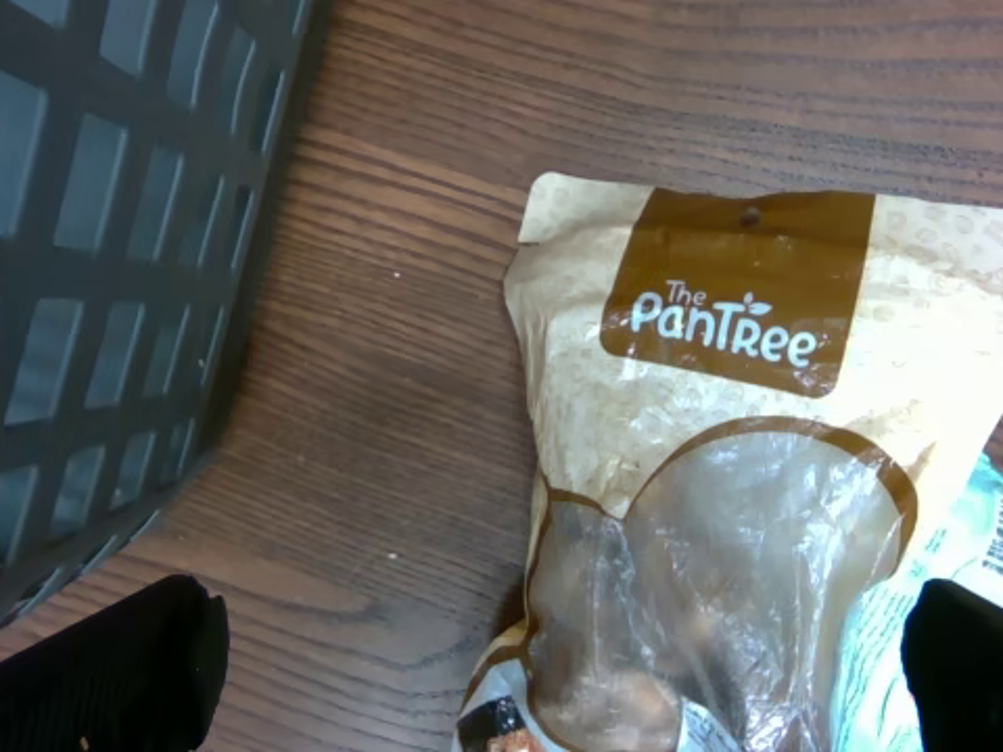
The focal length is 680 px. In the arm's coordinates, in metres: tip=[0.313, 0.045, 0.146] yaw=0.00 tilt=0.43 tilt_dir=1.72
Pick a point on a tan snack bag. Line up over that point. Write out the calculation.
Tan snack bag: at (778, 341)
Where the gripper would land: (563, 477)
Error right in the image: about 0.061 m
Error up in the image: about 0.042 m
Image right, in the arm's axes = (cos(yaw), sin(yaw)) = (cos(0.00), sin(0.00)) = (1.000, 0.000)
Image up, in the arm's axes = (-sin(yaw), cos(yaw)) = (0.000, 1.000)
Move = error right * image right + error up * image up = 0.061 * (1.000, 0.000) + 0.042 * (0.000, 1.000) = (0.061, 0.042) m
Goal = tip + move = (0.313, 0.045) + (0.061, 0.042) = (0.374, 0.087) m
Distance to move = sqrt(0.061^2 + 0.042^2) = 0.074 m
Lined up before the move (within 0.02 m)? 0.074 >= 0.02, so no
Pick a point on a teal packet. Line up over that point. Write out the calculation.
Teal packet: at (1001, 544)
Where the gripper would land: (563, 477)
Error right in the image: about 0.141 m
Error up in the image: about -0.022 m
Image right, in the arm's axes = (cos(yaw), sin(yaw)) = (cos(0.00), sin(0.00)) = (1.000, 0.000)
Image up, in the arm's axes = (-sin(yaw), cos(yaw)) = (0.000, 1.000)
Move = error right * image right + error up * image up = 0.141 * (1.000, 0.000) + (-0.022) * (0.000, 1.000) = (0.141, -0.022) m
Goal = tip + move = (0.313, 0.045) + (0.141, -0.022) = (0.454, 0.023) m
Distance to move = sqrt(0.141^2 + (-0.022)^2) = 0.143 m
Lined up before the move (within 0.02 m)? 0.143 >= 0.02, so no
